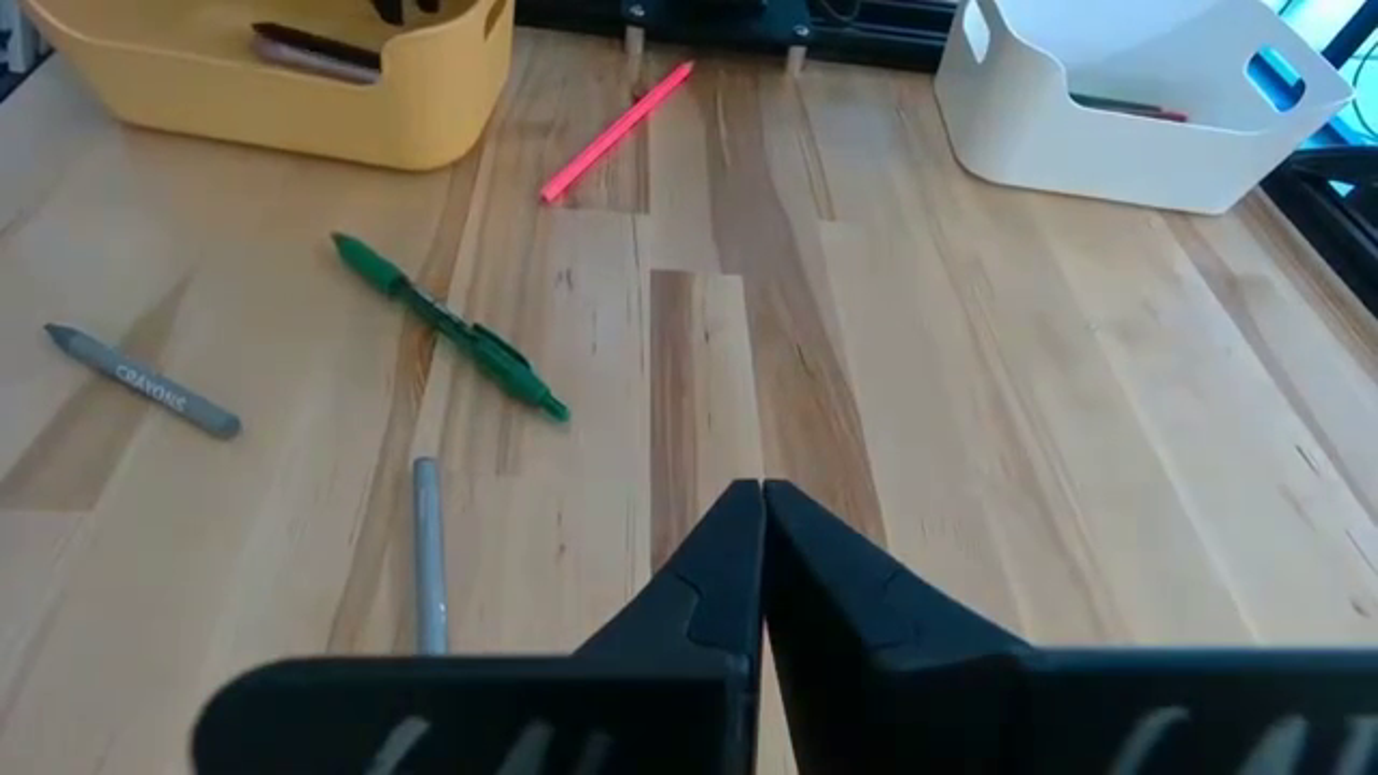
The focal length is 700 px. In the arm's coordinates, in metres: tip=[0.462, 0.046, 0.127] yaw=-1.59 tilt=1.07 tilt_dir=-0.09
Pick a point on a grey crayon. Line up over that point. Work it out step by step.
Grey crayon: at (78, 345)
Where the gripper would land: (681, 732)
Gap right in the picture: about -0.227 m
Gap up in the picture: about 0.120 m
Picture right, in the arm's axes = (cos(yaw), sin(yaw)) = (cos(-1.59), sin(-1.59)) = (-0.019, -1.000)
Picture up, in the arm's axes = (-sin(yaw), cos(yaw)) = (1.000, -0.019)
Move = gap right * picture right + gap up * picture up = -0.227 * (-0.019, -1.000) + 0.120 * (1.000, -0.019) = (0.124, 0.225) m
New position = tip + move = (0.462, 0.046) + (0.124, 0.225) = (0.586, 0.271) m
Distance to move = sqrt(0.124^2 + 0.225^2) = 0.257 m
Lined up before the move (within 0.02 m)? 0.257 >= 0.02, so no
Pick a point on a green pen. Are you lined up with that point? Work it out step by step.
Green pen: at (504, 364)
Where the gripper would land: (681, 732)
Gap right in the picture: about -0.073 m
Gap up in the picture: about 0.128 m
Picture right, in the arm's axes = (cos(yaw), sin(yaw)) = (cos(-1.59), sin(-1.59)) = (-0.019, -1.000)
Picture up, in the arm's axes = (-sin(yaw), cos(yaw)) = (1.000, -0.019)
Move = gap right * picture right + gap up * picture up = -0.073 * (-0.019, -1.000) + 0.128 * (1.000, -0.019) = (0.129, 0.071) m
New position = tip + move = (0.462, 0.046) + (0.129, 0.071) = (0.591, 0.117) m
Distance to move = sqrt(0.129^2 + 0.071^2) = 0.147 m
Lined up (within 0.02 m)? 0.147 >= 0.02, so no
